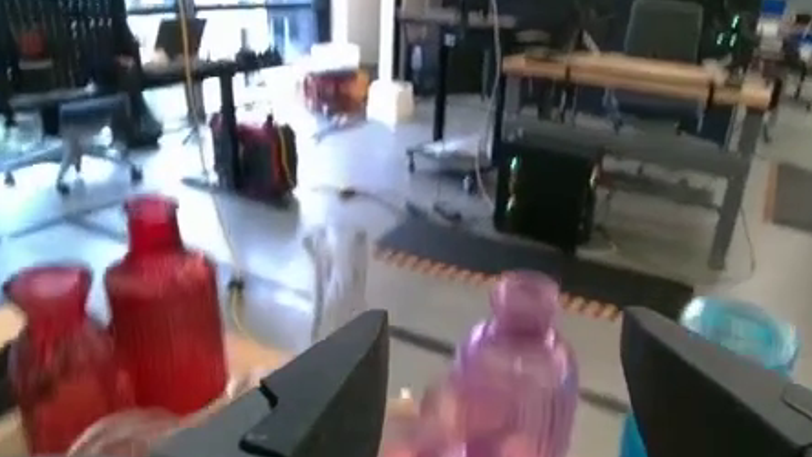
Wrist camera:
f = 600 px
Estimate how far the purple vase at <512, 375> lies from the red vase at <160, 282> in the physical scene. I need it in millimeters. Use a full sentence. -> The segment joining the red vase at <160, 282> and the purple vase at <512, 375> has a length of 200 millimeters.
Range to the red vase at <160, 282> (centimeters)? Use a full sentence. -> The red vase at <160, 282> appears at a camera distance of 32.1 centimeters.
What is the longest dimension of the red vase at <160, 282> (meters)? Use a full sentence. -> In real life, the red vase at <160, 282> is about 0.129 meters long.
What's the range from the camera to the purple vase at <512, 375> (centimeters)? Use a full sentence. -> The purple vase at <512, 375> is at a depth of 25.2 centimeters.
